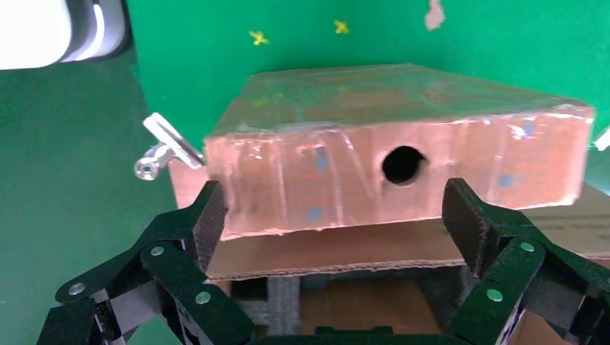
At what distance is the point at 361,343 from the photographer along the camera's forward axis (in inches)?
2.66

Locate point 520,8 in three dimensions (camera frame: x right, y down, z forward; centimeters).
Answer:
(22.3, -17.0, 35.1)

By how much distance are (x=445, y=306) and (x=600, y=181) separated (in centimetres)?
26.4

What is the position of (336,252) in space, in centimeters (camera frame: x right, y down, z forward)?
(2.2, 5.6, 24.1)

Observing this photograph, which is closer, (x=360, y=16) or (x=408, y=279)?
(x=360, y=16)

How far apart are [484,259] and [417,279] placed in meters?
0.420

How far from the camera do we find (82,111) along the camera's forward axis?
1.337 feet

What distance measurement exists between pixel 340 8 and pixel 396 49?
0.074 meters

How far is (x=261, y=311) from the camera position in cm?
44.5

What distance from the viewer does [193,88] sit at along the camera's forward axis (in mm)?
383

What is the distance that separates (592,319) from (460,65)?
0.340m

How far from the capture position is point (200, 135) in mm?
403

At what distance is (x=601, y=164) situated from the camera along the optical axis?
42.2 cm

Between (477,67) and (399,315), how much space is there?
1.155 ft

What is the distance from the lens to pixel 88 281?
0.302ft

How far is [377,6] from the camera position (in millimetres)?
352

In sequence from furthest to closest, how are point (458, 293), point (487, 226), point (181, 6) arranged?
point (458, 293), point (181, 6), point (487, 226)

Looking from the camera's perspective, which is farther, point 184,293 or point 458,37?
point 458,37

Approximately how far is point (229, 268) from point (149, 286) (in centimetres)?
14.4

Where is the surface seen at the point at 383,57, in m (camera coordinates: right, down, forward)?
(0.084, -0.124, 0.371)

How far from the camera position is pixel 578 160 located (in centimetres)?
15.1

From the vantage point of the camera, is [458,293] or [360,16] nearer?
[360,16]

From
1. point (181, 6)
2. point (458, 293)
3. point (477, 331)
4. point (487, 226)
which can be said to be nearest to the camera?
point (477, 331)
